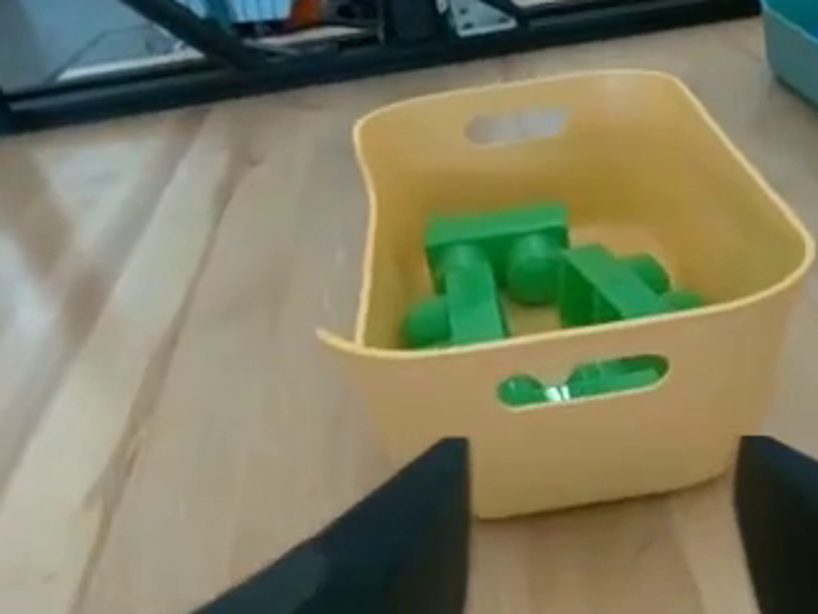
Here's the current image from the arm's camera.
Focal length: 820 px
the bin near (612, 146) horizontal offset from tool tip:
3 centimeters to the right
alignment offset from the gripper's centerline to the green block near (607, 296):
2 centimeters to the right; 4 centimeters down
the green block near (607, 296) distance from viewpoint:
29 centimeters
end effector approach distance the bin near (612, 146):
28 centimeters
